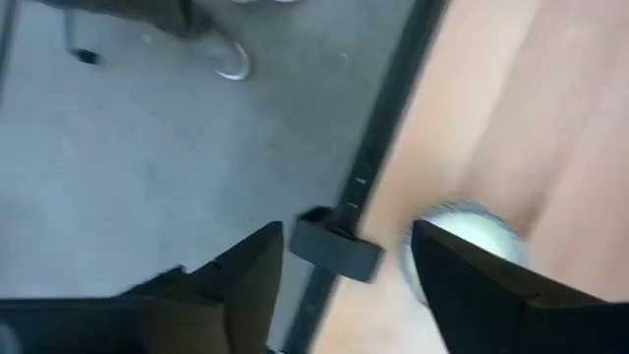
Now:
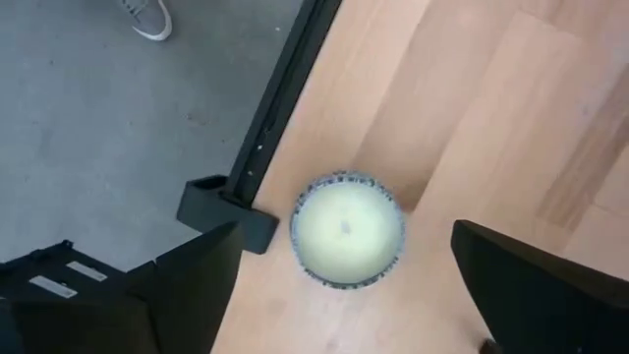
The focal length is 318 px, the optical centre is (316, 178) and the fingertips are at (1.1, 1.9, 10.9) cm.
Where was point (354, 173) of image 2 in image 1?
[462, 205]
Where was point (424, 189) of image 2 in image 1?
[536, 217]
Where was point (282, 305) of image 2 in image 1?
[390, 333]
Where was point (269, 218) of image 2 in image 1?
[375, 248]
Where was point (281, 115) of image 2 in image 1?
[378, 148]
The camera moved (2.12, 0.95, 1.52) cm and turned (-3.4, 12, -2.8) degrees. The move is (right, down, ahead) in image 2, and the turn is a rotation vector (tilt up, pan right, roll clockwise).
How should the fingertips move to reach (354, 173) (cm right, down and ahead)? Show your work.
Same point in image 1: (462, 205)
Lens distortion: small
Corrected for the turn = (462, 205) rotated by (3.4, -12, 2.8) degrees = (386, 190)
Disparity in x = 386 - 354 = 32 px
Pixels from centre = 386 - 316 = 70 px
Depth = (focal length × move right - pixels from centre × move ahead) / disparity = (318 × 2.12 - 70 × 1.52) / 32 = (674.16 - 106.4) / 32 = 567.76 / 32 = 17.7 cm
Right of the camera = (x - centre x) × depth / focal length = (354 - 316) × 17.7 / 318 = 2.1 cm
Down from the camera = (y - centre y) × depth / focal length = (173 - 178) × 17.7 / 318 = -0.3 cm
Offset = (right, down, depth) - fingertips = (2.1, -0.3, 17.7) - (1.1, 1.9, 10.9) = (1.0, -2.2, 6.8) cm
Between the fingers? no
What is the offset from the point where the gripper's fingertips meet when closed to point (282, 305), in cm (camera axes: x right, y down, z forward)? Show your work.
Same point in image 1: (390, 333)
Lens distortion: small
Corrected for the turn = (390, 333) rotated by (3.4, -12, 2.8) degrees = (314, 309)
Disparity in x = 314 - 282 = 32 px
Pixels from centre = 314 - 316 = -2 px
Depth = (focal length × move right - pixels from centre × move ahead) / disparity = (318 × 2.12 - (-2) × 1.52) / 32 = (674.16 - (-3.04)) / 32 = 677.2 / 32 = 21.2 cm
Right of the camera = (x - centre x) × depth / focal length = (282 - 316) × 21.2 / 318 = -2.3 cm
Down from the camera = (y - centre y) × depth / focal length = (305 - 178) × 21.2 / 318 = 8.5 cm
Offset = (right, down, depth) - fingertips = (-2.3, 8.5, 21.2) - (1.1, 1.9, 10.9) = (-3.4, 6.6, 10.3) cm
Between the fingers? no
